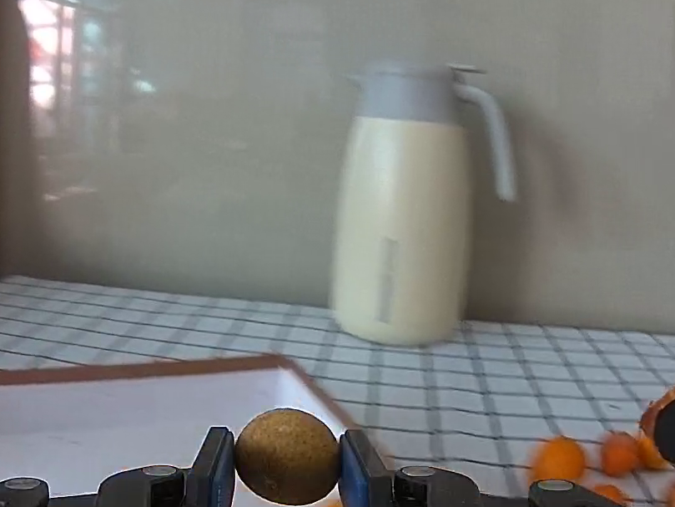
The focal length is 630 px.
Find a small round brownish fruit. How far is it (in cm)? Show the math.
Pixel: (285, 449)
Opposite edges: (287, 408), (287, 504)
Size in pixels = 504 - 408 = 96 px
Actual size ≈ 2.2 cm
Distance from the camera = focal length × actual size / size in pixels = 630 × 2.2 / 96 = 14.4 cm
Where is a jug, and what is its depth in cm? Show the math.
Pixel: (405, 190)
Opposite edges: (406, 344), (444, 67)
Size in pixels = √((444 - 406)² + (344 - 67)²) = 280 px
Actual size ≈ 27.0 cm
Distance from the camera = focal length × actual size / size in pixels = 630 × 27.0 / 280 = 60.8 cm
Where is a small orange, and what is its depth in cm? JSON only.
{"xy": [559, 457], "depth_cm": 33.7}
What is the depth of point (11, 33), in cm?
74.3
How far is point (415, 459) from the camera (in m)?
0.398
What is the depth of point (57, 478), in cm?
34.3
